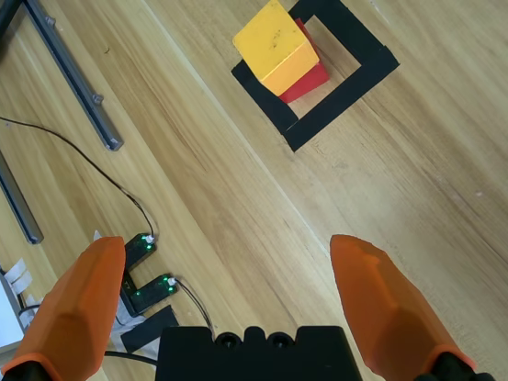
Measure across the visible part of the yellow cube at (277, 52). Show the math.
True span ≈ 5.1 cm
Edge pixels: (251, 20), (299, 78)
Span in pixels = √((299 - 251)² + (78 - 20)²) = 75 px
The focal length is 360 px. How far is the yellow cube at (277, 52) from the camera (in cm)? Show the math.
Depth = focal length × true span / span in pixels = 360 × 5.1 / 75 = 24.5 cm
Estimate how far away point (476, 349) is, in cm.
25.9
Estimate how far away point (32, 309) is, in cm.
50.7
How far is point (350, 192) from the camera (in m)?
0.294
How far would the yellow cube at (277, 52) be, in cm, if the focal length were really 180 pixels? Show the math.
Depth = focal length × true span / span in pixels = 180 × 5.1 / 75 = 12.2 cm
